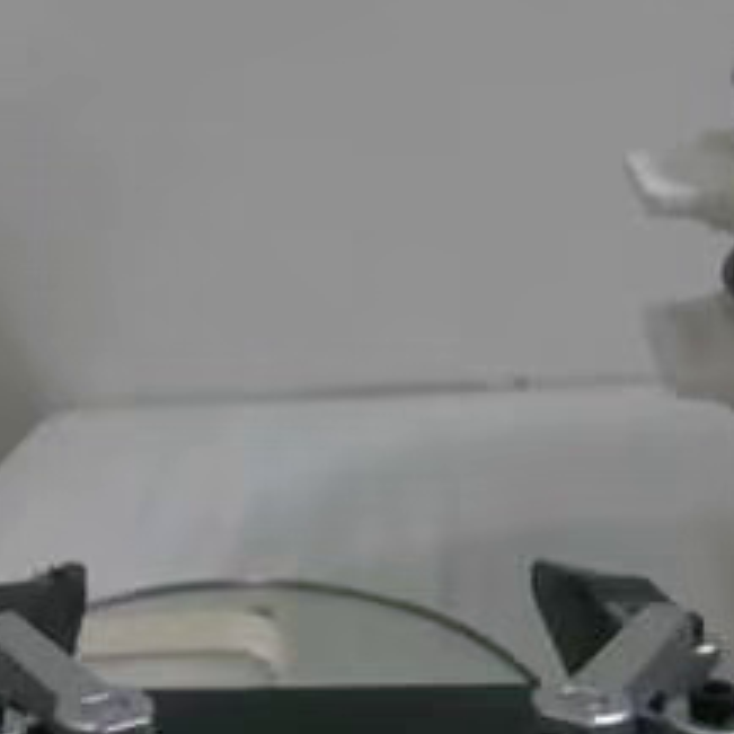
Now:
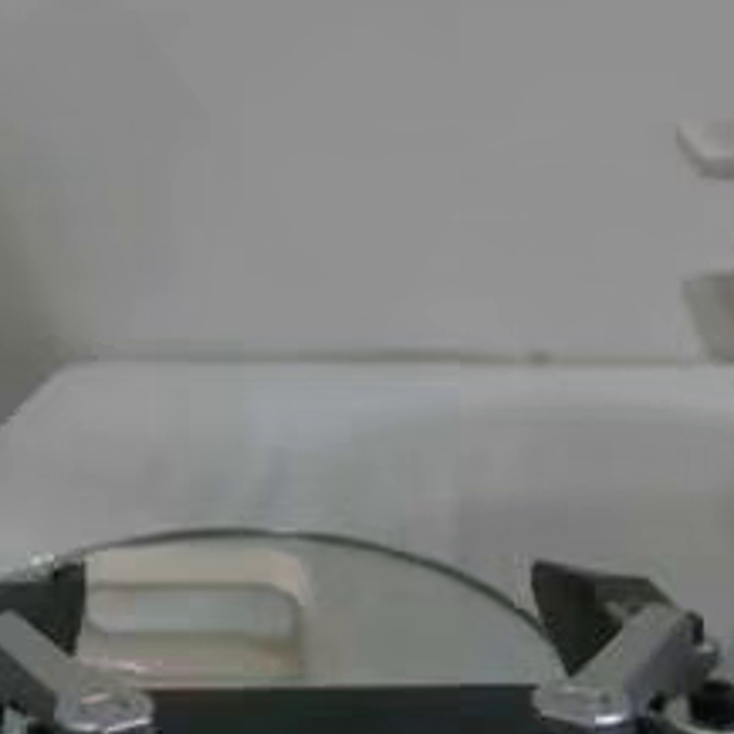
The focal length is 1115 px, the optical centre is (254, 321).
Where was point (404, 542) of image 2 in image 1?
[387, 586]
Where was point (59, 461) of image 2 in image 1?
[40, 519]
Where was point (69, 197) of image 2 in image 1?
[41, 249]
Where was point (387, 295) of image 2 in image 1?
[364, 330]
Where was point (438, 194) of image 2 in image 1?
[408, 227]
